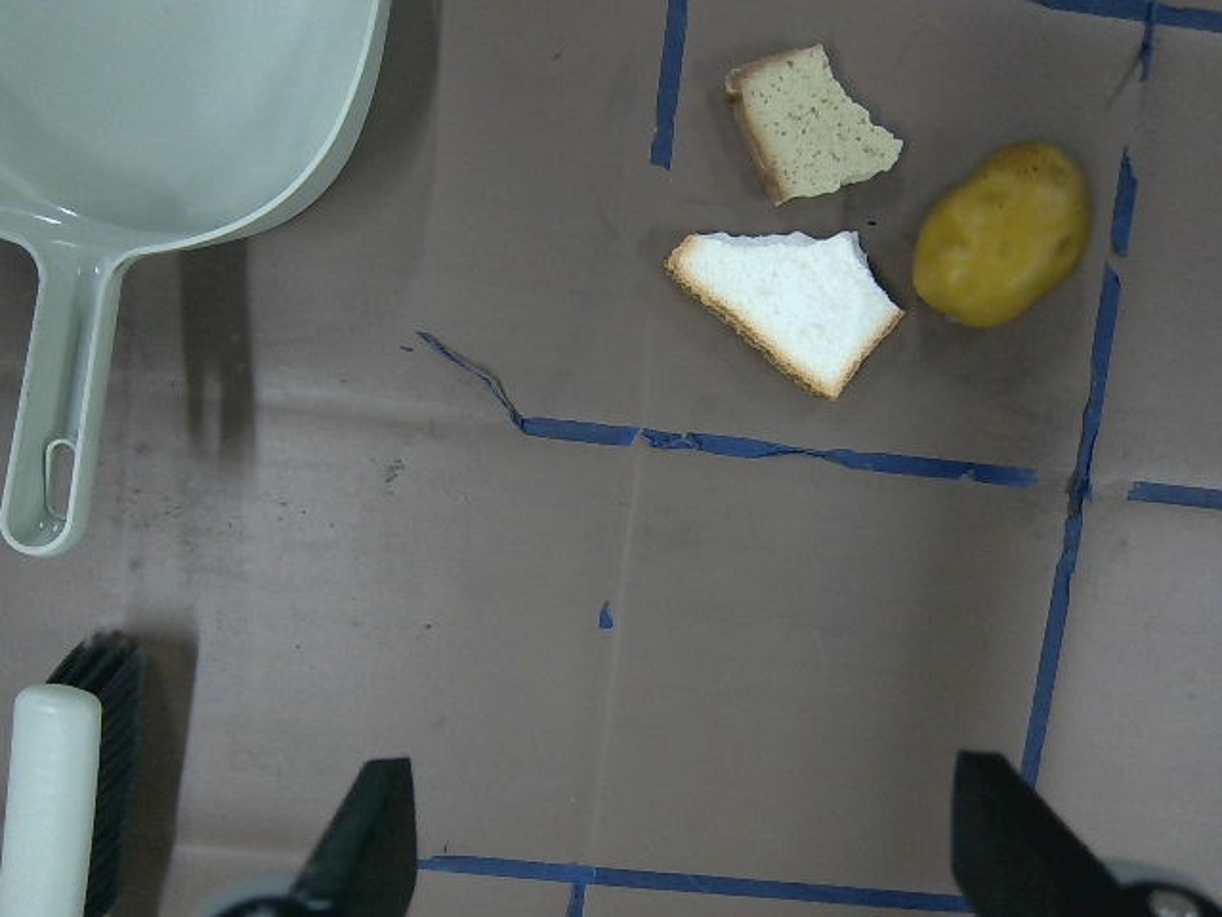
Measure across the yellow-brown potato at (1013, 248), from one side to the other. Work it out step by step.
True size ≈ 6.5 cm
Edge pixels: (959, 185), (1050, 291)
Size in the image = √((1050 - 959)² + (291 - 185)²) = 140 px
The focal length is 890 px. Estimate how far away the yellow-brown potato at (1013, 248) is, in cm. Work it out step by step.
Depth = focal length · true size / size in the image = 890 · 6.5 / 140 = 41.3 cm
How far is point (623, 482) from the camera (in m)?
0.456
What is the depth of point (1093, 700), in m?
0.479
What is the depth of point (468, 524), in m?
0.455
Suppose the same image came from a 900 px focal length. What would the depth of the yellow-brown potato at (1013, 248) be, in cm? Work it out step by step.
Depth = focal length · true size / size in the image = 900 · 6.5 / 140 = 41.8 cm
